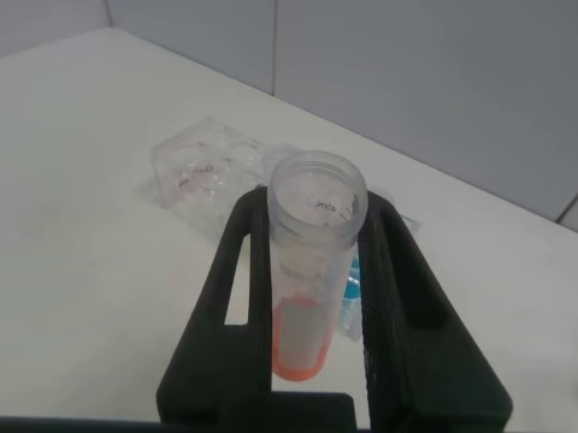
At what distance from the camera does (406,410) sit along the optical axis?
0.215ft

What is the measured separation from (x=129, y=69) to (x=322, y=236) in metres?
0.623

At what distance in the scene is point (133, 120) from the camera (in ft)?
1.695

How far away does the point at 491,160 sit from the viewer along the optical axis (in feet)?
1.419

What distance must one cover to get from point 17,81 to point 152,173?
320 millimetres

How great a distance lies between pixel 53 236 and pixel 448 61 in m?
0.431

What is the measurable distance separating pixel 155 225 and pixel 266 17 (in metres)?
0.313

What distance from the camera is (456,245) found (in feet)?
1.300

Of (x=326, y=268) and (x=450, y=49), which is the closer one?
(x=326, y=268)

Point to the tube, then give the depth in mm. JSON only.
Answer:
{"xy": [307, 338], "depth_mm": 146}

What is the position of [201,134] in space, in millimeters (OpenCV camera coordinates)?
(-113, -106, 502)

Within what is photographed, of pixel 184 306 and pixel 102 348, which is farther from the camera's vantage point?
pixel 184 306

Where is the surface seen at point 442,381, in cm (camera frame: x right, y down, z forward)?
(2.7, 2.9, 6.8)

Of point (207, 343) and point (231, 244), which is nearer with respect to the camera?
point (207, 343)

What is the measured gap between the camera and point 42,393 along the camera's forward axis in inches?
10.67

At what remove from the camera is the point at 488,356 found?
0.315 m

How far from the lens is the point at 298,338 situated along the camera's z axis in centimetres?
14.5

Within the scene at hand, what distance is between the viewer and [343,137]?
51.7cm
